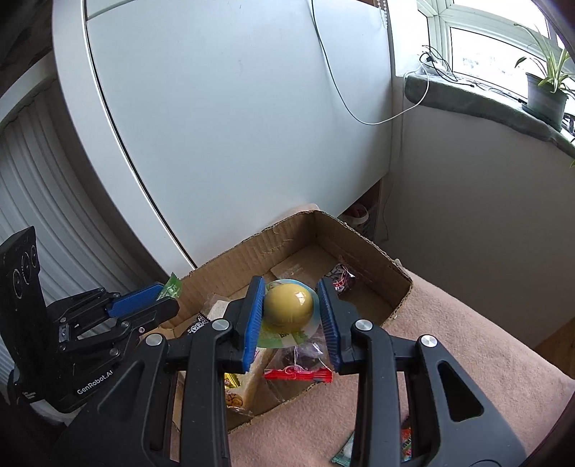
What's the camera depth reading for the point at (285, 130), in mm? No need to be exact. Return JSON. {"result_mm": 326}
Pick the farther one: the point at (267, 131) or the point at (440, 186). Return JSON. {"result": "point at (440, 186)"}
The point at (366, 96) is how far from the camera, in mm? No need to be exact. Return JSON. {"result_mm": 419}
how far away is the point at (236, 184) from the camera in this shot
Answer in mm. No need to be exact. Return JSON. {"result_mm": 311}
Need depth of the point at (185, 199) from the camera. Answer in mm. No need to be exact. Return JSON. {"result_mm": 264}
Say the depth of the point at (262, 135). Answer in mm. No need to be exact. Return JSON. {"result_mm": 302}
